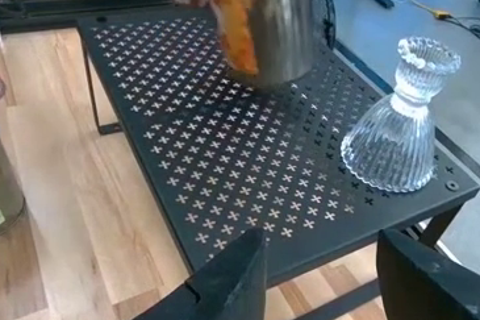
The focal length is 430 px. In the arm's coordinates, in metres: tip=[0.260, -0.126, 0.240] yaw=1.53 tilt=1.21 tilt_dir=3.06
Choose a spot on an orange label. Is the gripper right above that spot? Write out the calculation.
Orange label: at (234, 13)
Going straight down, the gripper lands: below the image
Gap right in the image ≈ -0.045 m
Gap up in the image ≈ 0.220 m
Image right, in the arm's axes = (cos(yaw), sin(yaw)) = (cos(1.53), sin(1.53)) = (0.041, 0.999)
Image up, in the arm's axes = (-sin(yaw), cos(yaw)) = (-0.999, 0.041)
Move = gap right · image right + gap up · image up = -0.045 · (0.041, 0.999) + 0.220 · (-0.999, 0.041) = (-0.222, -0.036) m
Target = tip + move = (0.260, -0.126) + (-0.222, -0.036) = (0.038, -0.162) m
Distance to move = √((-0.222)² + (-0.036)²) = 0.225 m
Lined up (within 0.02 m)? 0.225 ≥ 0.02, so no
